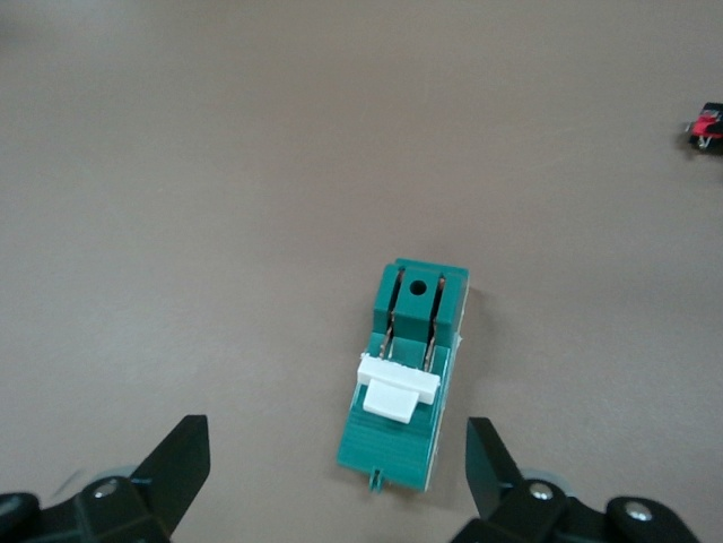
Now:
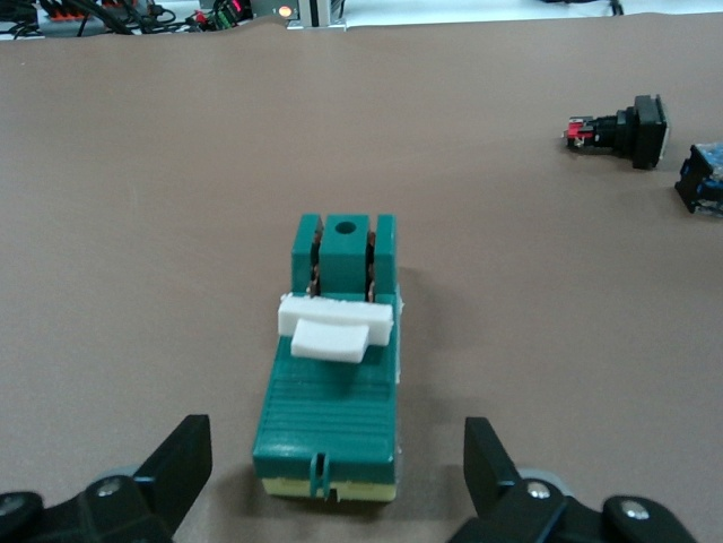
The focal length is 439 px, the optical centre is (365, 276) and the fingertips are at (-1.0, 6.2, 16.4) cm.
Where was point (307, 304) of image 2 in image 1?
[378, 367]
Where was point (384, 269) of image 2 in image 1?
[443, 334]
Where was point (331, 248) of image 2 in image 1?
[403, 309]
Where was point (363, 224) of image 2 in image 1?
[432, 286]
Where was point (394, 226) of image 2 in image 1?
[459, 290]
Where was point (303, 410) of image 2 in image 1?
[369, 436]
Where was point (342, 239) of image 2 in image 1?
[414, 300]
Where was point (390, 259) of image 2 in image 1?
[448, 327]
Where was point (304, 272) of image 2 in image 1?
[381, 324]
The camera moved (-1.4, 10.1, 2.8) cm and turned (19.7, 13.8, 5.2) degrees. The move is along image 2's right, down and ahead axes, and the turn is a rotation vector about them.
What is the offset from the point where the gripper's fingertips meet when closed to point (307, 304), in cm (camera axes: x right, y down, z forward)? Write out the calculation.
Same point in image 1: (378, 367)
Lens distortion: small
With the camera's turn undone = (378, 367) rotated by (-19.7, -13.8, -5.2) degrees = (281, 552)
Disparity in y = 552 − 304 = 248 px
Pixels from centre = 552 − 276 = 276 px
Depth = (focal length × move down − pixels from centre × move ahead) ÷ disparity = (439 × 10.1 − 276 × 2.8) ÷ 248 = (4433.9 − 772.8) ÷ 248 = 3661.1 ÷ 248 = 14.8 cm
Right of the camera = (x − centre x) × depth ÷ focal length = (307 − 365) × 14.8 ÷ 439 = -2.0 cm
Down from the camera = (y − centre y) × depth ÷ focal length = (304 − 276) × 14.8 ÷ 439 = 0.9 cm
From the fingertips = (right, down, depth) − fingertips = (-2.0, 0.9, 14.8) − (-1.0, 6.2, 16.4) = (-1.0, -5.3, -1.6) cm
Between the fingers? no
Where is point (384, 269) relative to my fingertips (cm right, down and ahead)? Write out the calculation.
Same point in image 1: (443, 334)
Lens distortion: small
With the camera's turn undone = (443, 334) rotated by (-19.7, -13.8, -5.2) degrees = (351, 497)
Disparity in y = 497 − 269 = 228 px
Pixels from centre = 497 − 276 = 221 px
Depth = (focal length × move down − pixels from centre × move ahead) ÷ disparity = (439 × 10.1 − 221 × 2.8) ÷ 228 = (4433.9 − 618.8) ÷ 228 = 3815.1 ÷ 228 = 16.7 cm
Right of the camera = (x − centre x) × depth ÷ focal length = (384 − 365) × 16.7 ÷ 439 = 0.7 cm
Down from the camera = (y − centre y) × depth ÷ focal length = (269 − 276) × 16.7 ÷ 439 = -0.3 cm
From the fingertips = (right, down, depth) − fingertips = (0.7, -0.3, 16.7) − (-1.0, 6.2, 16.4) = (1.7, -6.5, 0.3) cm
Between the fingers? no
